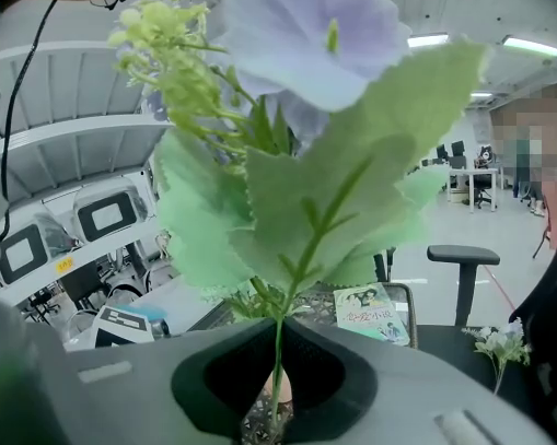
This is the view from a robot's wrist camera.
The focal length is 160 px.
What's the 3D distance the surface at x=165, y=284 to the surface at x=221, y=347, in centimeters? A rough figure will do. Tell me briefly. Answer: Taking depth into account, the surface at x=165, y=284 and the surface at x=221, y=347 are 125 cm apart.
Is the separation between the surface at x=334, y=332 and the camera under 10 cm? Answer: Yes
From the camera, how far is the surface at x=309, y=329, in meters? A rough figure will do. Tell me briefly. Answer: Looking through the camera, the surface at x=309, y=329 is about 0.08 m away.
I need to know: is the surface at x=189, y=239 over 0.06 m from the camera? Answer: Yes
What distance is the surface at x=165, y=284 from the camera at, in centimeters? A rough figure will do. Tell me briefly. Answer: From the viewpoint of this photo, the surface at x=165, y=284 is 98 cm away.
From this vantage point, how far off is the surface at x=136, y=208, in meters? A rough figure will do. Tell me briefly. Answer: The surface at x=136, y=208 is at a depth of 0.62 m.
